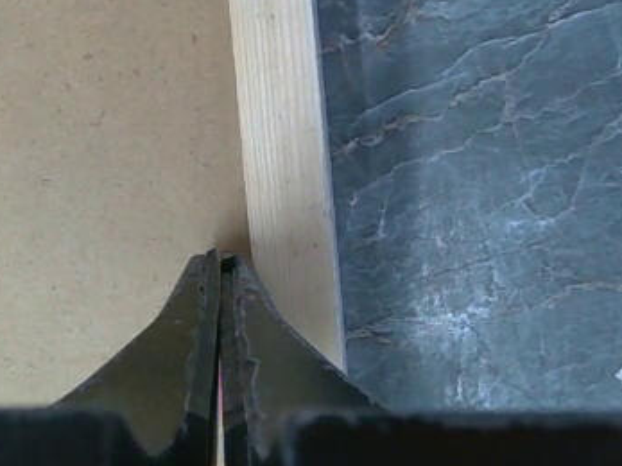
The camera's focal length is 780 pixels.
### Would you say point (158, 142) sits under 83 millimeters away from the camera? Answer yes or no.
No.

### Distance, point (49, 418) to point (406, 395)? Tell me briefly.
Taking depth into account, point (49, 418) and point (406, 395) are 141 millimeters apart.

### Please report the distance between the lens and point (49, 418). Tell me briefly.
From the lens, point (49, 418) is about 33 millimeters away.

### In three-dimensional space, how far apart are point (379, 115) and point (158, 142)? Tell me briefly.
A string stretched from point (379, 115) to point (158, 142) would measure 45 millimeters.

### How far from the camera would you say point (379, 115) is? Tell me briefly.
Seen from the camera, point (379, 115) lies at a depth of 158 millimeters.

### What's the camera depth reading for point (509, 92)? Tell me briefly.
The camera is separated from point (509, 92) by 156 millimeters.

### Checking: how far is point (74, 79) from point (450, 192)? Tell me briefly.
The 3D distance between point (74, 79) and point (450, 192) comes to 80 millimeters.

